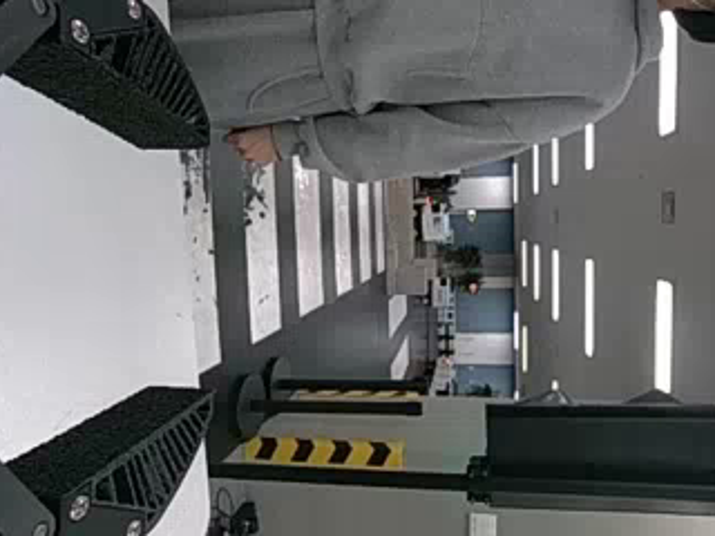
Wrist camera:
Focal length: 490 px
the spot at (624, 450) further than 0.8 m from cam Yes.
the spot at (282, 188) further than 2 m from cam Yes.
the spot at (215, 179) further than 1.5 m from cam Yes.
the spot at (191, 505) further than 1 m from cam No.
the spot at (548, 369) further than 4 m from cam Yes.
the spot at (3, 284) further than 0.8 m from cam No.
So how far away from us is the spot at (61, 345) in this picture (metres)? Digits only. 0.46
